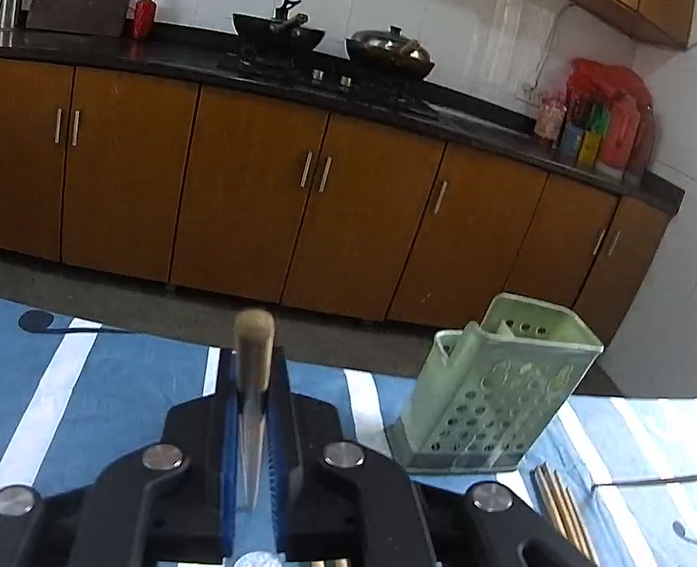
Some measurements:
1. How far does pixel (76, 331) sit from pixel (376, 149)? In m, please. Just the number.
1.17
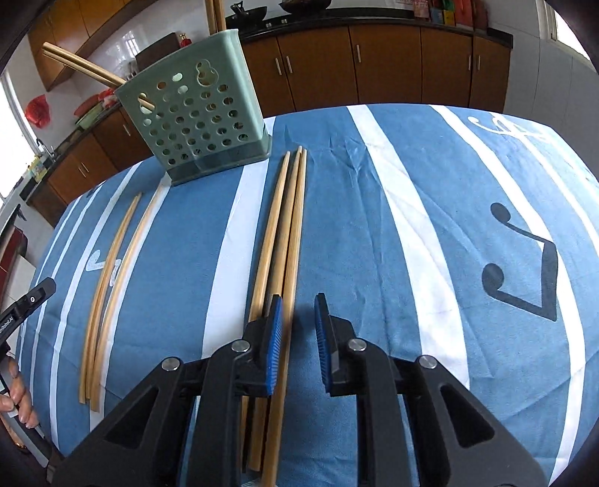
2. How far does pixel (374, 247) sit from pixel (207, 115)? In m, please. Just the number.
0.19
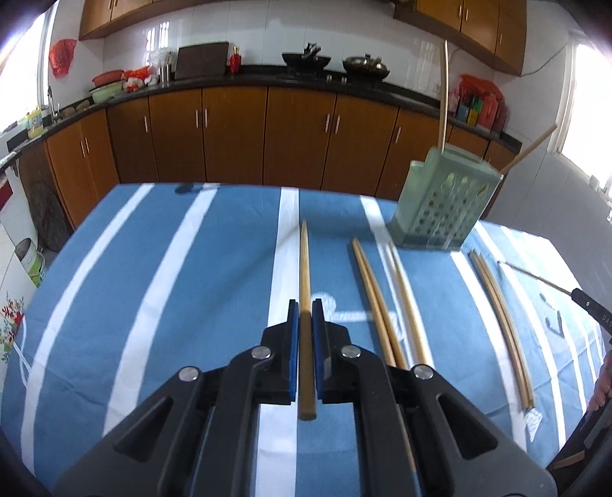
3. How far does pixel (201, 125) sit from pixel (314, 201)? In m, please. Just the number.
1.22
